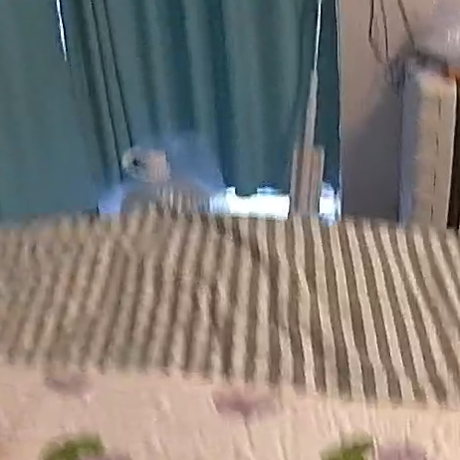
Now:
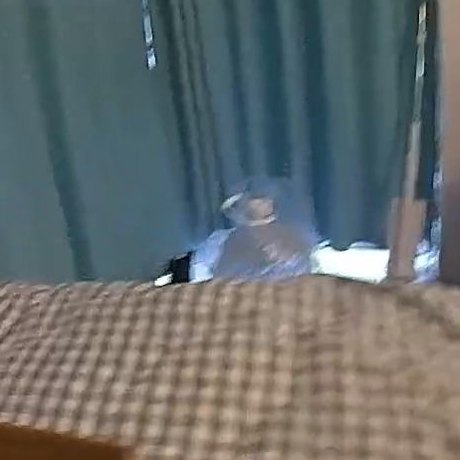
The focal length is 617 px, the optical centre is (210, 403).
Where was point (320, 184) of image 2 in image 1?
[225, 138]
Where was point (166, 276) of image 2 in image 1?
hidden
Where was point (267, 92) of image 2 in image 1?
[172, 53]
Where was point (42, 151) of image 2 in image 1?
out of view
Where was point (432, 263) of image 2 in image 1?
[336, 206]
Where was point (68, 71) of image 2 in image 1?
out of view
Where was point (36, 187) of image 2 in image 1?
out of view
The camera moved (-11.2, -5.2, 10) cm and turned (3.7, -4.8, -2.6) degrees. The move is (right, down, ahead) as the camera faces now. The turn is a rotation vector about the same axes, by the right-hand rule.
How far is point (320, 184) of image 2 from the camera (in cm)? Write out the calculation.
In image 1: (225, 138)
Lens distortion: too large to triangulate
Estimated depth: about 204.5 cm
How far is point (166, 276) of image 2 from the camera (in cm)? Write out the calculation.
In image 1: hidden, so can't triangulate
Estimated depth: about 205.9 cm
